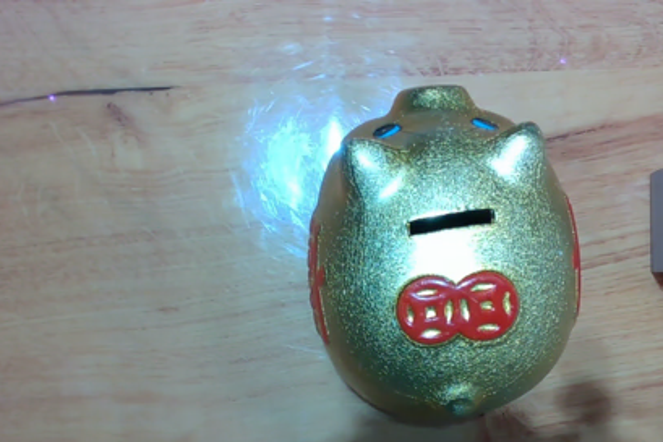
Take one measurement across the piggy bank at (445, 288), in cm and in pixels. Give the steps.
True size ≈ 15.5 cm
Edges: (431, 86), (455, 420)
Size in pixels = sqrt((455 - 431)^2 + (420 - 86)^2) = 335 px
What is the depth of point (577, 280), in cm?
33.7
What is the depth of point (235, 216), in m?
0.43
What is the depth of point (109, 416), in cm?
43.5
